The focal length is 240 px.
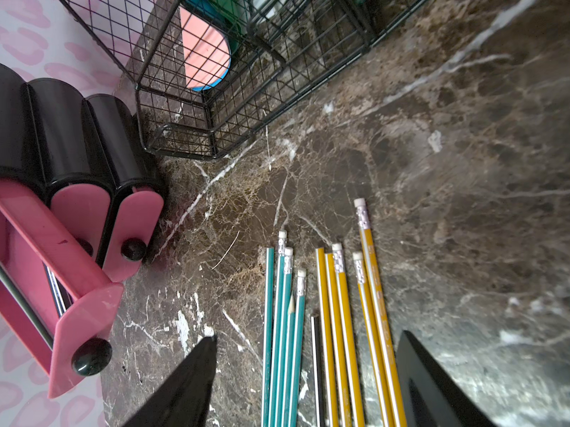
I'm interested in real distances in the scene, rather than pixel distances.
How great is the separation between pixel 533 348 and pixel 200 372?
0.15m

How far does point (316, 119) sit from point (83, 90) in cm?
58.8

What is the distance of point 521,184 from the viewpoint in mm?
112

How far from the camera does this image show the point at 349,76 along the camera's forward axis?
0.547 feet

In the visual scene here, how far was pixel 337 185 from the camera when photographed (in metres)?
0.17

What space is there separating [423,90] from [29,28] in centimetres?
59.0

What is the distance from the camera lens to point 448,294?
132 mm

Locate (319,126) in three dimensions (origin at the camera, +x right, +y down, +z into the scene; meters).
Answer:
(0.027, -0.062, 0.184)

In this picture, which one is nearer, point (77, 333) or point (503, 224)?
point (503, 224)

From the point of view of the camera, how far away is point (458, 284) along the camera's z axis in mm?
129

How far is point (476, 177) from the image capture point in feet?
0.40

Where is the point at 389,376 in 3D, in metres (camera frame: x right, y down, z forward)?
(0.066, 0.096, 0.149)

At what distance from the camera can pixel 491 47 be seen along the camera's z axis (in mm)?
117

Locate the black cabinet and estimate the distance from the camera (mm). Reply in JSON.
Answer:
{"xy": [46, 122], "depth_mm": 290}

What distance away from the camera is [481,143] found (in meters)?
0.12

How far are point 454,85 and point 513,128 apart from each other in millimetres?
36

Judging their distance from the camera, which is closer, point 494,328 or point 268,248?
point 494,328

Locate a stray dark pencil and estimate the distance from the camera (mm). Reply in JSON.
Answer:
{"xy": [317, 355], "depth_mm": 185}

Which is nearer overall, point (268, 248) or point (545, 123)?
point (545, 123)
